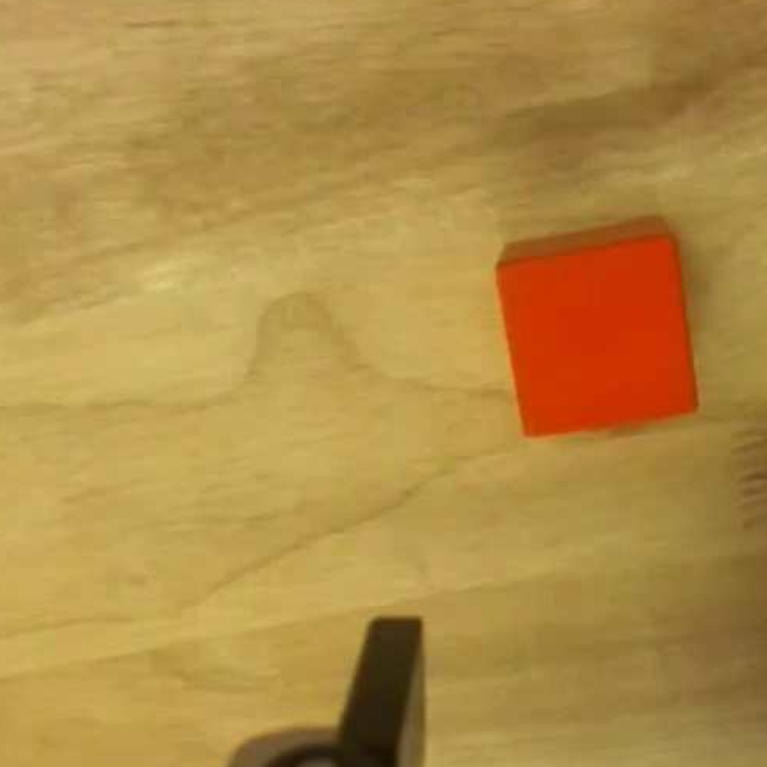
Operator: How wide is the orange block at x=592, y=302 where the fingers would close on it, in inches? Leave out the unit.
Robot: 1.3
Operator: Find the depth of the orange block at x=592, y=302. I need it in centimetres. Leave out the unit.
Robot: 20.3
